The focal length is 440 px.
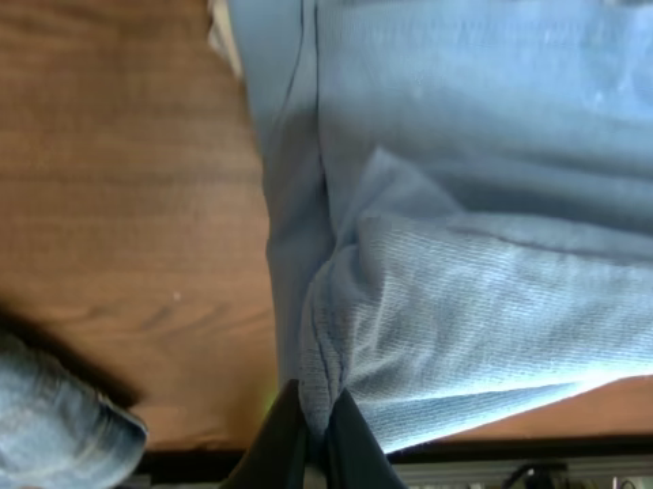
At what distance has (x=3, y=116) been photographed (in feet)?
0.52

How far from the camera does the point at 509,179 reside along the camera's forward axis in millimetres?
178

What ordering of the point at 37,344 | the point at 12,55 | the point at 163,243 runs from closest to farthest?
1. the point at 12,55
2. the point at 163,243
3. the point at 37,344

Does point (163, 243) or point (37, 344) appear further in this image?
point (37, 344)

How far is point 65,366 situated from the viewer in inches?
10.84

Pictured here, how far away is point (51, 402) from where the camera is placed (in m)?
0.24

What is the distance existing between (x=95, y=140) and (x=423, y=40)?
12.6 cm

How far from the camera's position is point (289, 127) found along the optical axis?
16.0 centimetres

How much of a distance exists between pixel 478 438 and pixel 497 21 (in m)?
0.36

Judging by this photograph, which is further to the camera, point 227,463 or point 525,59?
point 227,463

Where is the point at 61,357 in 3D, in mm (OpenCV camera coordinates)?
(-165, 71, 269)

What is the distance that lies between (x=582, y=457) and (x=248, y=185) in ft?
1.35

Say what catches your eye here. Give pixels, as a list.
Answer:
- blue cloth [426, 326]

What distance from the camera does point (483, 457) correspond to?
15.86 inches

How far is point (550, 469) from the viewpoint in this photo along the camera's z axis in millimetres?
406

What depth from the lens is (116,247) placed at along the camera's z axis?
8.19 inches

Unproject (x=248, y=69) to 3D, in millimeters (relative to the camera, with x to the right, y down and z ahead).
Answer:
(-27, -60, 150)
